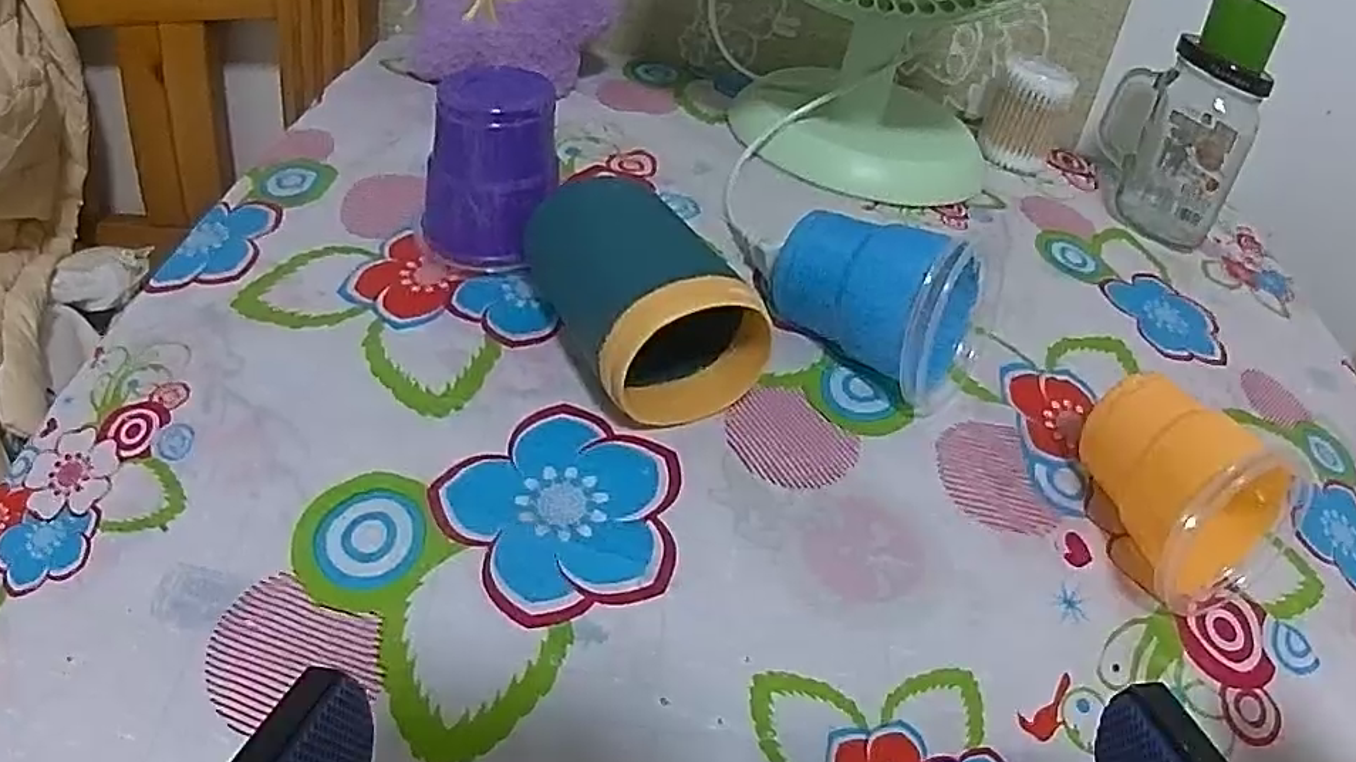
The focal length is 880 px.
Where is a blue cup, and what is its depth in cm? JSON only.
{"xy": [872, 293], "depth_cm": 33.8}
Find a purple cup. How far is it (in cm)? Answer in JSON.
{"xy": [491, 162], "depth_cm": 34.6}
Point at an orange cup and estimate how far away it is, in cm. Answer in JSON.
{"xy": [1187, 482], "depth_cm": 27.7}
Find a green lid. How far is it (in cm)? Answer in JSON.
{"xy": [1244, 26], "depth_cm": 44.7}
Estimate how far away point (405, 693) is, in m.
0.23
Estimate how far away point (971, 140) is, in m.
0.55
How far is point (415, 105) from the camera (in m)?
0.49
